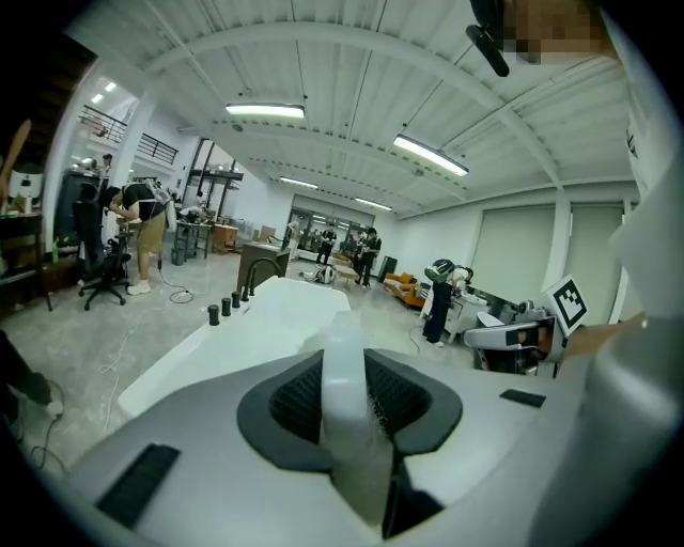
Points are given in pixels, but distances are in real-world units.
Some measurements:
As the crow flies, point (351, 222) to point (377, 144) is 2.81 meters.
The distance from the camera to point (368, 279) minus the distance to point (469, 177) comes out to 2.08 meters.
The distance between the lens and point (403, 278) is 4.47 meters.
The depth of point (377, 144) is 2.26 meters.
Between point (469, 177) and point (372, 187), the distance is 2.54 meters.
